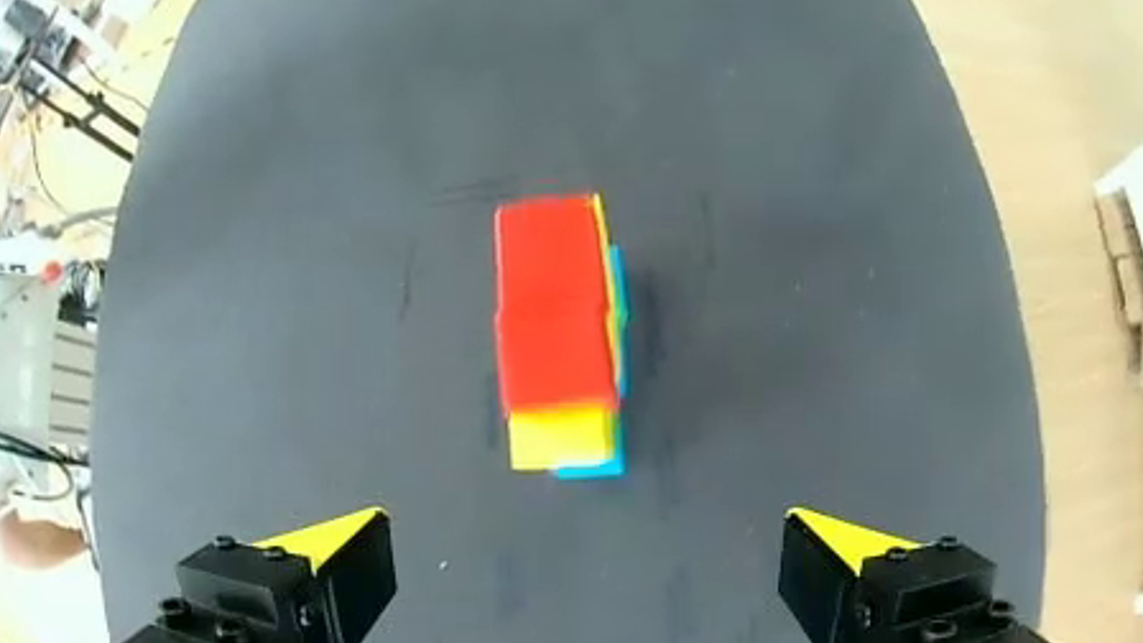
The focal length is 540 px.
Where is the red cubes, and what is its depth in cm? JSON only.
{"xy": [547, 302], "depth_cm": 14.9}
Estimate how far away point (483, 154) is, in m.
0.298
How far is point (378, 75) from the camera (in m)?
0.323
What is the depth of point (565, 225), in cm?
15.4
